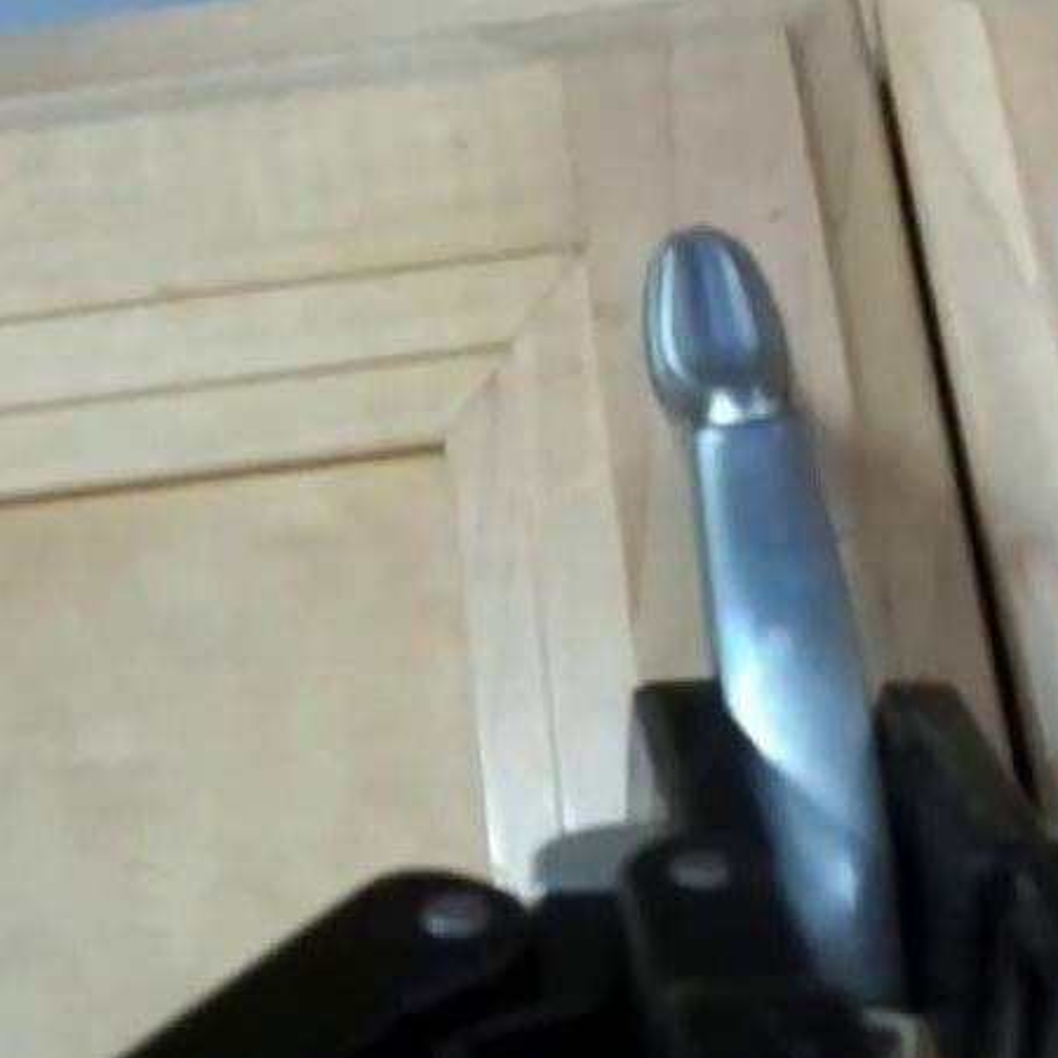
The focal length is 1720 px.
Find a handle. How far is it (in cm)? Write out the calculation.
Location: (784, 628)
Endpoints: (711, 634), (849, 604)
Span in pixels = √((849 - 711)² + (634 - 604)²) = 141 px
Physical span ≈ 1.4 cm
Depth = focal length · physical span / span in pixels = 1720 · 1.4 / 141 = 17.1 cm
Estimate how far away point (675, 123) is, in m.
0.217
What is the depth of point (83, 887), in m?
0.210
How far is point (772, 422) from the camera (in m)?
0.185
